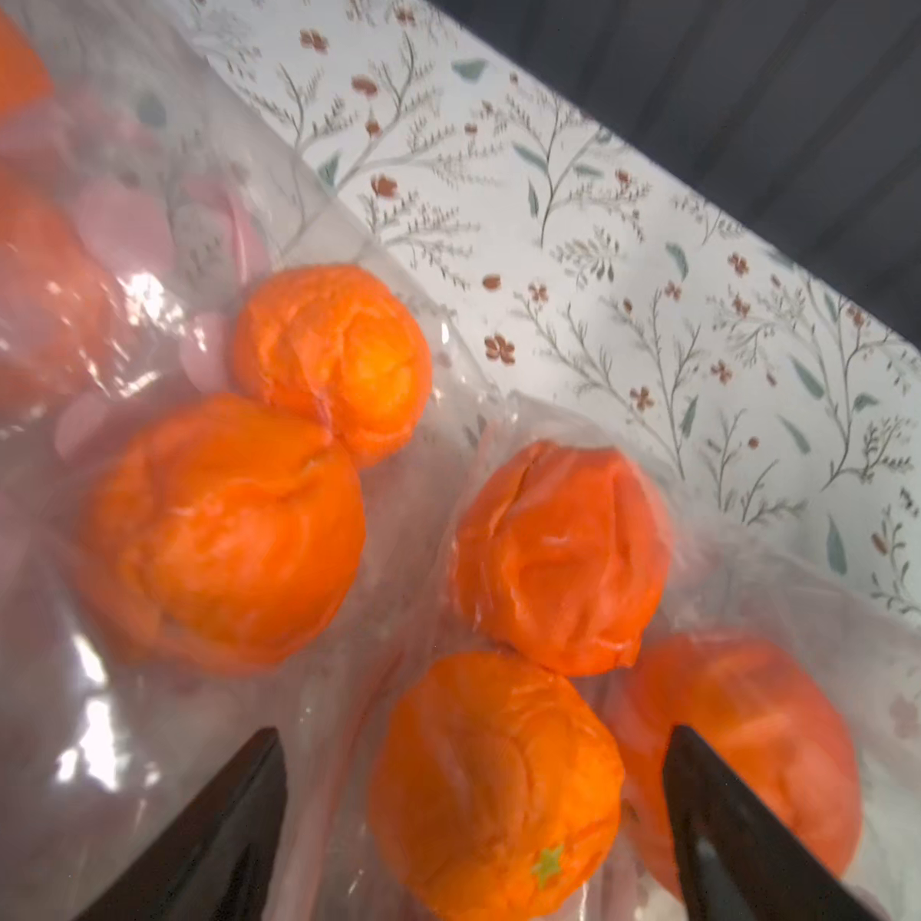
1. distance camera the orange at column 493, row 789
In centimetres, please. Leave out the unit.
12.5
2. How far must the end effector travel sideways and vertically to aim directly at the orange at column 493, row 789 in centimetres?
right by 0.5 and down by 3.5
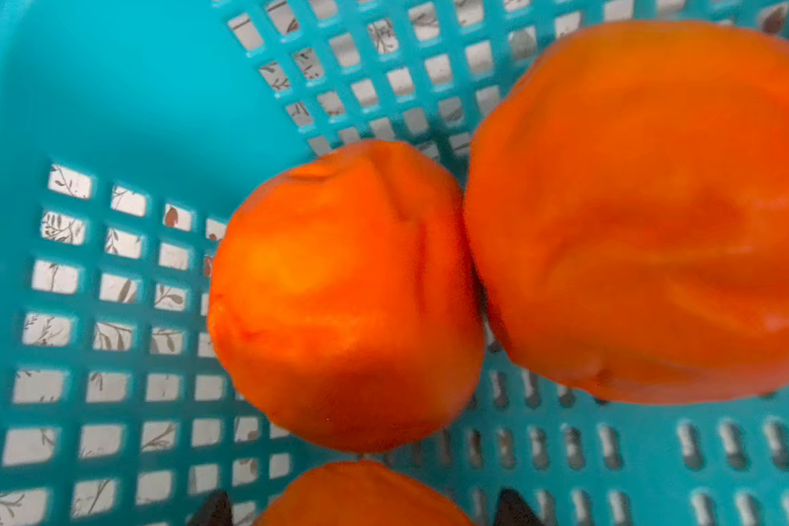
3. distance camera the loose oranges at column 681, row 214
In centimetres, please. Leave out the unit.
6.7
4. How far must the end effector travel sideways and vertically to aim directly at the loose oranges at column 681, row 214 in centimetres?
right by 4.7 and up by 6.3
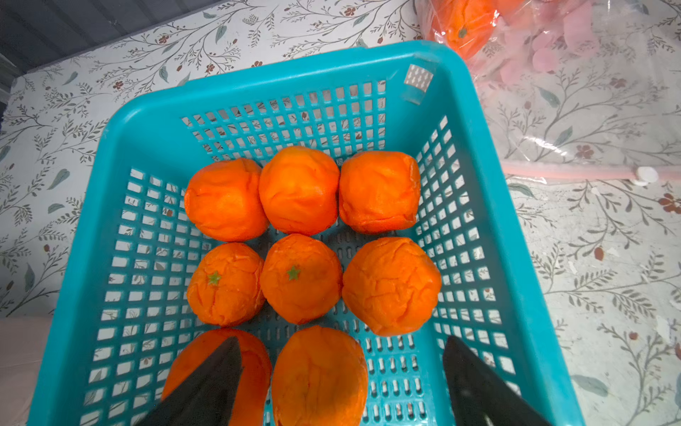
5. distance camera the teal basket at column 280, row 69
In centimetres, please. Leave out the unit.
16.9
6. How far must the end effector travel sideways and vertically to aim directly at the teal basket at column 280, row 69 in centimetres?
left by 4.3 and up by 9.6
